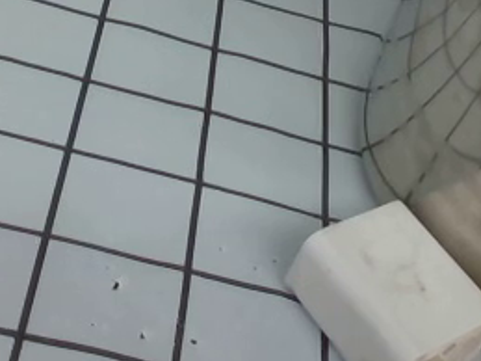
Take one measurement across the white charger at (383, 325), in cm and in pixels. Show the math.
Real size ≈ 5.0 cm
Opposite edges: (346, 360), (453, 263)
Size in the image = sqrt((453 - 346)^2 + (360 - 263)^2) = 144 px
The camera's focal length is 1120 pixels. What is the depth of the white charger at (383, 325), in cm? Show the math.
Depth = focal length * real size / size in the image = 1120 * 5.0 / 144 = 38.9 cm
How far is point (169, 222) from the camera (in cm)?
40.1
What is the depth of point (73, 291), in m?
0.368
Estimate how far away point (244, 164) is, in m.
0.434
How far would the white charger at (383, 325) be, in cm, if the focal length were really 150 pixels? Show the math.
Depth = focal length * real size / size in the image = 150 * 5.0 / 144 = 5.2 cm
